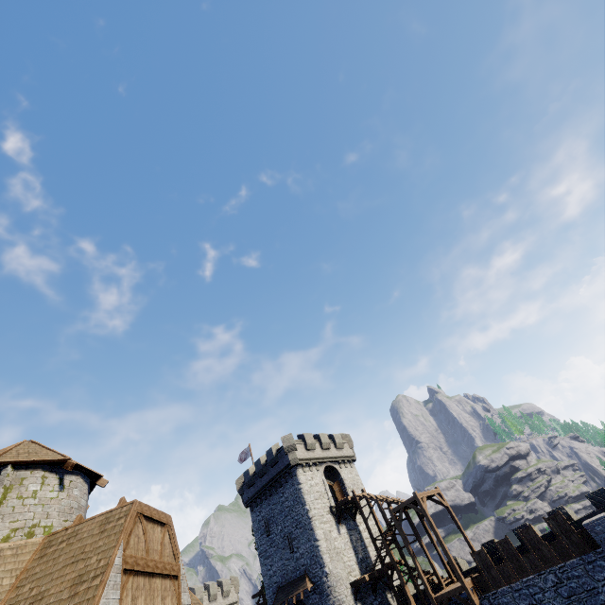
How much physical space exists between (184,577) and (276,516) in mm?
23620

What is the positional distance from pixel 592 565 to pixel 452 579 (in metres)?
10.9

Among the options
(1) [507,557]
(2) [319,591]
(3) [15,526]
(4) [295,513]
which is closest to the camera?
(3) [15,526]

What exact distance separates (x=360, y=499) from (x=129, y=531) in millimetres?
28627

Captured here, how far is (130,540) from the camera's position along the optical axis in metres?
9.91

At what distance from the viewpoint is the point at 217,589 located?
4419cm

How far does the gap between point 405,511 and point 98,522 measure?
26030mm

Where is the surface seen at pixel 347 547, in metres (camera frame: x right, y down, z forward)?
(4.34, 23.69, 29.22)

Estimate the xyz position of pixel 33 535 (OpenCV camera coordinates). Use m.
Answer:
(-9.41, 8.15, 10.59)

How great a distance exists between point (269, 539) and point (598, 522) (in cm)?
2844

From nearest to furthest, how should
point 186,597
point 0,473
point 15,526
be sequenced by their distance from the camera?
1. point 15,526
2. point 0,473
3. point 186,597

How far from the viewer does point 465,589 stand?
21016 mm

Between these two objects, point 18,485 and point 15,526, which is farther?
point 18,485

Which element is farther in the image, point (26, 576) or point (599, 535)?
point (599, 535)

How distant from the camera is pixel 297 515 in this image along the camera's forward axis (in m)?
30.6

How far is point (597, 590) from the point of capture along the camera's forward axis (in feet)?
57.6

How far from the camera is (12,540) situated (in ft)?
33.3

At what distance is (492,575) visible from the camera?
2109 cm

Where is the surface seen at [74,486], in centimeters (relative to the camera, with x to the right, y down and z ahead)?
(-955, 769, 1266)

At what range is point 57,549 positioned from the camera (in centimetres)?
966

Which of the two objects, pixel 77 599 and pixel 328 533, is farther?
pixel 328 533

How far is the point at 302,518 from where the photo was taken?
3002 cm

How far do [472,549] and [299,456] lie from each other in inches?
665
